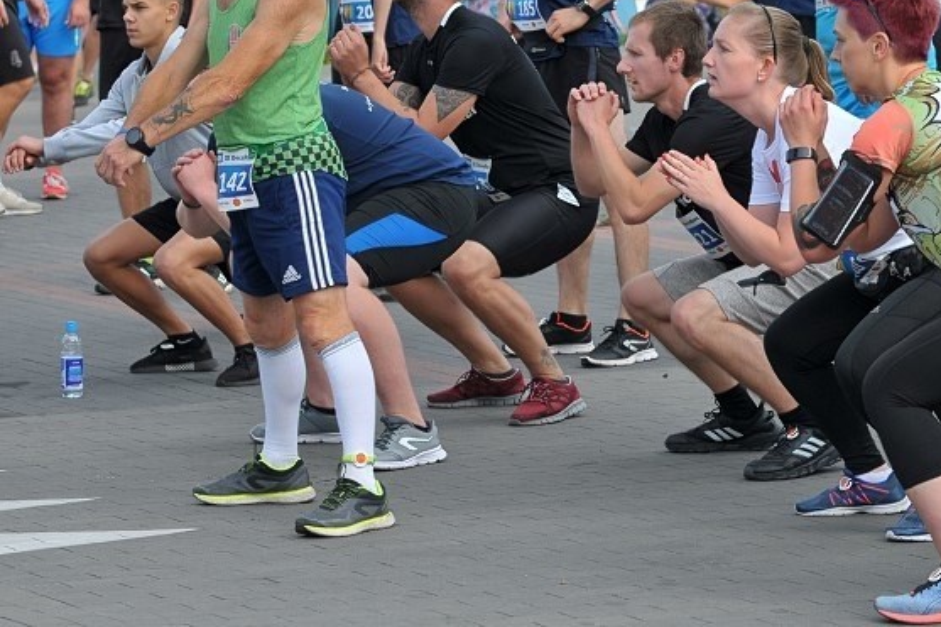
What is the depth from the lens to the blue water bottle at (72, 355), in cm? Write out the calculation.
Edges: (72, 320), (72, 399)
True span across the view: about 28.9 cm
Apparent span = 399 - 320 = 79 px
Focal length: about 4160 px
Depth = focal length * true span / apparent span = 4160 * 28.9 / 79 = 1521.8 cm
